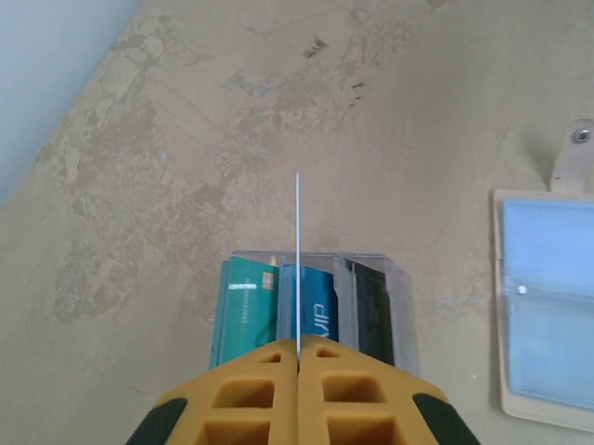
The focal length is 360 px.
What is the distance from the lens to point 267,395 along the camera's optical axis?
0.232 feet

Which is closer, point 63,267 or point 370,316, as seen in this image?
point 370,316

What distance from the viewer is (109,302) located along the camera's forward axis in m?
0.308

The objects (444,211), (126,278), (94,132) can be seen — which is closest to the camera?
(444,211)

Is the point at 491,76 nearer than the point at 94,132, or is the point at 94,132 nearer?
the point at 491,76

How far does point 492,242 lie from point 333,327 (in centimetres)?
14.1

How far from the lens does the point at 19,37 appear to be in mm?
408

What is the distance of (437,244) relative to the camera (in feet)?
0.908

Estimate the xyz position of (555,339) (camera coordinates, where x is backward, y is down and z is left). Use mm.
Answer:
(-230, 77, -169)

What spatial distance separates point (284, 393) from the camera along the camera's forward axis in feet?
0.211

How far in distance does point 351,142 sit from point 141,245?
0.212 meters

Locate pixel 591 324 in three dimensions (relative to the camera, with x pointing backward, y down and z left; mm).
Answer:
(-231, 67, -192)

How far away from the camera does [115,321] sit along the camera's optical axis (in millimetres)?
300

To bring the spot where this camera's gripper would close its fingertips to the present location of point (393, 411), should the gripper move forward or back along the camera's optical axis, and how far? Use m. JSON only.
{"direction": "back", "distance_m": 0.036}

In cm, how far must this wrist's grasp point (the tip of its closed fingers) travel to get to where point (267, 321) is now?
13.3

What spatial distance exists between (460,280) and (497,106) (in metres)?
0.167

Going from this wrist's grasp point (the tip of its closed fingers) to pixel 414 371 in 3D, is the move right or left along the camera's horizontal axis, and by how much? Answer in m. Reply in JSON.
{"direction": "right", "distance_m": 0.080}

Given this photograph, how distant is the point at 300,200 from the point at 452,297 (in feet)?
0.466

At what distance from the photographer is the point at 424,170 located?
306 mm

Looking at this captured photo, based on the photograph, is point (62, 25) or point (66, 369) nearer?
point (66, 369)

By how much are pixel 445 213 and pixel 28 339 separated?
365 millimetres

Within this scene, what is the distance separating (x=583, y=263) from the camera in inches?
9.72

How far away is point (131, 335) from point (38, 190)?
20.6cm

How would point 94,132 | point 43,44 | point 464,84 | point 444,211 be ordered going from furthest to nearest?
point 43,44 → point 94,132 → point 464,84 → point 444,211

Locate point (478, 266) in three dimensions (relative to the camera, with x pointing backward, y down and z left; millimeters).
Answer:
(-264, 34, -136)

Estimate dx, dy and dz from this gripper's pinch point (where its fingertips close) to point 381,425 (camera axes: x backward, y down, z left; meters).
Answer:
(0.036, -0.001, -0.014)

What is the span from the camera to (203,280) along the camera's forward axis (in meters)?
0.300
